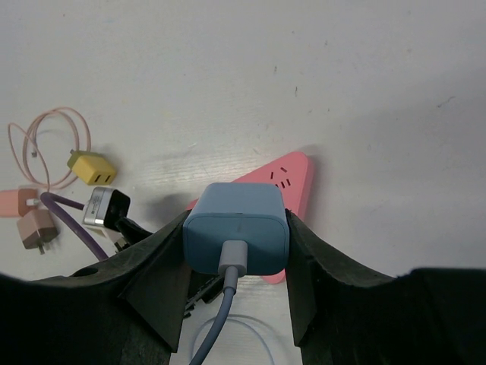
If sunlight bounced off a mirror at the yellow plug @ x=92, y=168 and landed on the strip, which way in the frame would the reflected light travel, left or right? right
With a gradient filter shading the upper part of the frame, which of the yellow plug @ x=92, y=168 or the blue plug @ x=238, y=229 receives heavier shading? the yellow plug
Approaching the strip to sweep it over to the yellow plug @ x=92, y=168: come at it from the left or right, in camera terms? right
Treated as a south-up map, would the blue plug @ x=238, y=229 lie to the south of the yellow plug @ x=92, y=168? no
